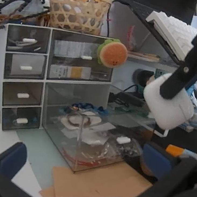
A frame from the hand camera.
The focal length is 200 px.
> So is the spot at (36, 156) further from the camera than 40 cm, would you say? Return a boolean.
false
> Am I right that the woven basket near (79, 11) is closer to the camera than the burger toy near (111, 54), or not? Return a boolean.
true
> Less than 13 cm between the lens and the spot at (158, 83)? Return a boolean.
false
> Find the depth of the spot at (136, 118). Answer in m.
It's roughly 0.500 m from the lens.
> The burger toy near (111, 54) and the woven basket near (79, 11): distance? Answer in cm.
Roughly 9.9 cm in a straight line.
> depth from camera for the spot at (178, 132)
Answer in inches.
About 17.8 in.
